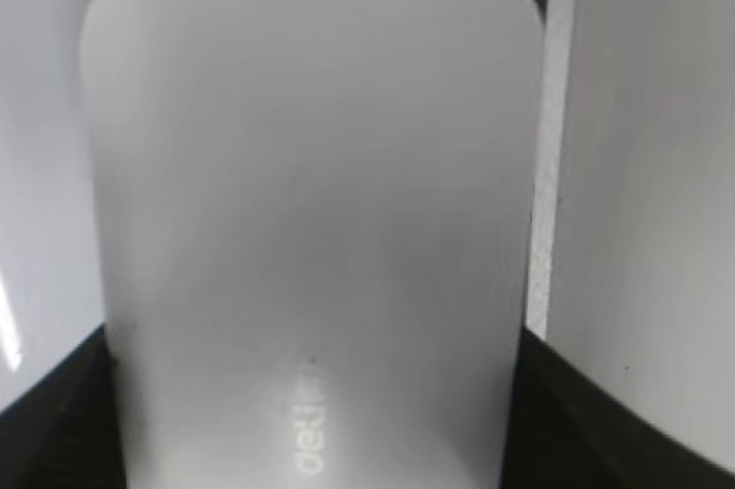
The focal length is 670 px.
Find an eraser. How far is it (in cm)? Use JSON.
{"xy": [313, 189], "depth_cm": 9.1}
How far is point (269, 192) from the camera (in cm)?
9.1
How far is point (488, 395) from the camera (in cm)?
10.1
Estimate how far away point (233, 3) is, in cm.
8.4
